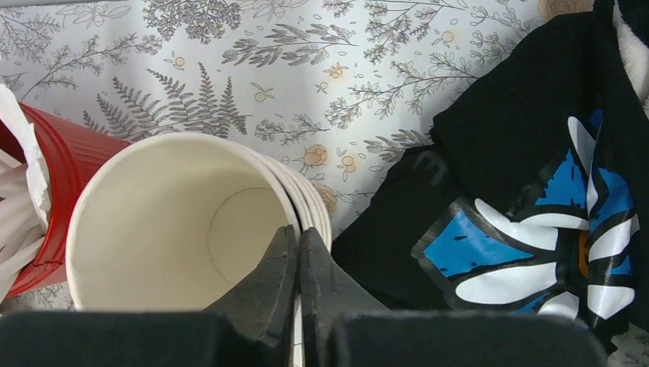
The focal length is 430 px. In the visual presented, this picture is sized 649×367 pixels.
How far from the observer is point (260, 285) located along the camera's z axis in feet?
0.304

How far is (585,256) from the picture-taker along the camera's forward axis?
30.0 cm

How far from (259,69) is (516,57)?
194mm

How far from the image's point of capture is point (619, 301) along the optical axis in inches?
10.95

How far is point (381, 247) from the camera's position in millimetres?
299

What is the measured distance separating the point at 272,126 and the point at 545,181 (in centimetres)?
20.0

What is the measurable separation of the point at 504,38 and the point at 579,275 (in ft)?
0.628

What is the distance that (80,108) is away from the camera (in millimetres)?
346

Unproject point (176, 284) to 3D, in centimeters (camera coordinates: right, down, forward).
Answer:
(-6.6, 4.5, 18.9)

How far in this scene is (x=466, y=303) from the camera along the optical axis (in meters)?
0.294

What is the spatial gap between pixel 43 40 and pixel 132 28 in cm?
7.7

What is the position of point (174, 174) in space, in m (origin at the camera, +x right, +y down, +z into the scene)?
(-0.060, -0.004, 0.171)

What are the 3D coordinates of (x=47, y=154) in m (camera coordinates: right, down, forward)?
(-0.129, -0.014, 0.194)

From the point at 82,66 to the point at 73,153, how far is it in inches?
6.85

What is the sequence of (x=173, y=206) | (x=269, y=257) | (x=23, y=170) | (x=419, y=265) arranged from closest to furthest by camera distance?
(x=269, y=257) < (x=173, y=206) < (x=23, y=170) < (x=419, y=265)

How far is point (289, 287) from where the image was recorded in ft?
0.309

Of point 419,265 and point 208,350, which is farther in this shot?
point 419,265

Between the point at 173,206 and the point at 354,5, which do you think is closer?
the point at 173,206

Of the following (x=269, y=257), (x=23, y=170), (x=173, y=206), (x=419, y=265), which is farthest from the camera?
(x=419, y=265)

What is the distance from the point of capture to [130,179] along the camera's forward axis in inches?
6.22

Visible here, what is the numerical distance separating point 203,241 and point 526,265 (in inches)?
8.57

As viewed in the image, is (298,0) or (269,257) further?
(298,0)

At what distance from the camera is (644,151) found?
0.269 m
